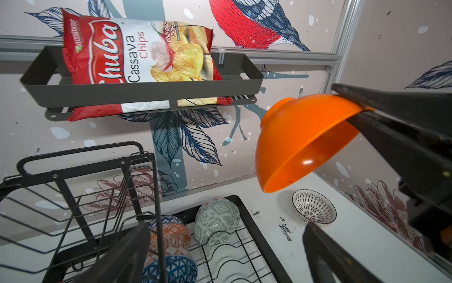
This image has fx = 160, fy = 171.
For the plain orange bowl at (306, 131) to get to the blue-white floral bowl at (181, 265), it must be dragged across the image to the left.
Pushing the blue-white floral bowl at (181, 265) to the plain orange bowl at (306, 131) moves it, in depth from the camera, closer
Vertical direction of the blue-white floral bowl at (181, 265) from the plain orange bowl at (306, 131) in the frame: down
